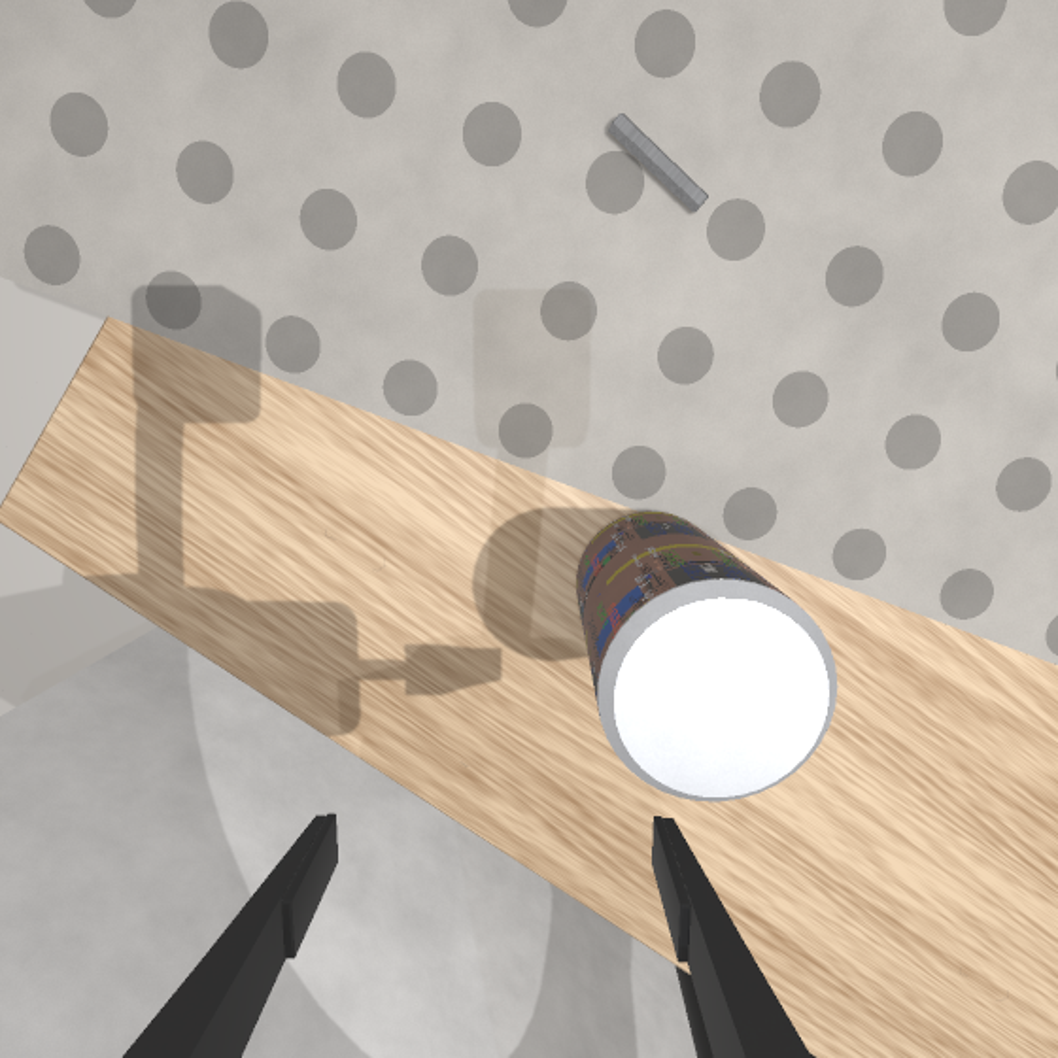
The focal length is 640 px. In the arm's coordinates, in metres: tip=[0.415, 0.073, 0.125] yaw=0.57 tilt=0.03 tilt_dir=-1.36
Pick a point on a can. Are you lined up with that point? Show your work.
Can: pixel (699, 662)
Spot straight below the gripper: (515, 648)
Offset right in the image ≈ 0.055 m
Offset up in the image ≈ 0.045 m (as if seen from straight overhead; perspective puts the point's pixel below the landing spot)
Image right, in the arm's axes = (cos(yaw), sin(yaw)) = (cos(0.57), sin(0.57)) = (0.842, 0.540)
Image up, in the arm's axes = (-sin(yaw), cos(yaw)) = (-0.540, 0.842)
Move = offset right × image right + offset up × image up = 0.055 × (0.842, 0.540) + 0.045 × (-0.540, 0.842) = (0.022, 0.068) m
New position = tip + move = (0.415, 0.073) + (0.022, 0.068) = (0.437, 0.141) m
Length of the move = √(0.022² + 0.068²) = 0.071 m
Lined up (within 0.02 m)? 0.071 ≥ 0.02, so no
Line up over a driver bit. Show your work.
Driver bit: pixel (658, 163)
Spot straight below the gripper: (515, 648)
Offset right in the image ≈ 0.058 m
Offset up in the image ≈ 0.207 m
Image right, in the arm's axes = (cos(yaw), sin(yaw)) = (cos(0.57), sin(0.57)) = (0.842, 0.540)
Image up, in the arm's axes = (-sin(yaw), cos(yaw)) = (-0.540, 0.842)
Move = offset right × image right + offset up × image up = 0.058 × (0.842, 0.540) + 0.207 × (-0.540, 0.842) = (-0.063, 0.206) m
New position = tip + move = (0.415, 0.073) + (-0.063, 0.206) = (0.352, 0.279) m
Length of the move = √((-0.063)² + 0.206²) = 0.215 m
Lined up already (within 0.02 m)? 0.215 ≥ 0.02, so no
